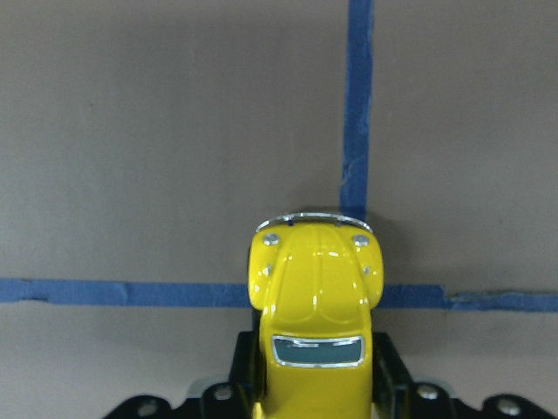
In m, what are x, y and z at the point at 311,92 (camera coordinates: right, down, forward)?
(0.012, -0.046, 0.156)

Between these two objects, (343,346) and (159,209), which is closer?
(343,346)

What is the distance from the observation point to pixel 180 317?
16.5cm

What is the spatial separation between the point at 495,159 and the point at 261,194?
0.304 feet

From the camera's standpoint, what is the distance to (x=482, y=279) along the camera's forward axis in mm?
163

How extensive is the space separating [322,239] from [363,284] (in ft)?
0.067

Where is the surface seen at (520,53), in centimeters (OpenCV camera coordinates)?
(9.1, -6.0, 15.4)

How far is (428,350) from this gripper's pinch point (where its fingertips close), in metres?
0.048

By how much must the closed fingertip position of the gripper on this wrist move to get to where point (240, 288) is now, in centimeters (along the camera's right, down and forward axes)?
(-2.9, -2.6, 0.4)

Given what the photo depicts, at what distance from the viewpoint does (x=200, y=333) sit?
0.166m

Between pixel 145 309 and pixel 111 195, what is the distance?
0.048 meters

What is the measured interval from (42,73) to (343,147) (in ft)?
0.395

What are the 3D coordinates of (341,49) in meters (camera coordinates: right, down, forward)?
(0.023, -0.062, 0.154)

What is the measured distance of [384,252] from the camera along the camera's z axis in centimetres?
16.2

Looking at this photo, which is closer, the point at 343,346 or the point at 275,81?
the point at 343,346

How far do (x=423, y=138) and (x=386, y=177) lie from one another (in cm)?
2.1

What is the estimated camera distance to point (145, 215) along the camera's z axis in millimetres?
161

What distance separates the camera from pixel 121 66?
15.5 centimetres

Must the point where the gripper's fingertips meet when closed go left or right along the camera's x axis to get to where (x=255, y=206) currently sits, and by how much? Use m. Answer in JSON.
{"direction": "left", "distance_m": 0.023}

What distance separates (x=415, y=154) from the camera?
15.8 centimetres

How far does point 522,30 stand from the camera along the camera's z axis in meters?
0.153

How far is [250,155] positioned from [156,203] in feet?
0.138

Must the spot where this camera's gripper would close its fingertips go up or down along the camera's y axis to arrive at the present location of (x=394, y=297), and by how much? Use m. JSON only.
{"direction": "up", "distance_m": 0.023}

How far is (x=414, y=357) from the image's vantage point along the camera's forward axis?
0.546 feet
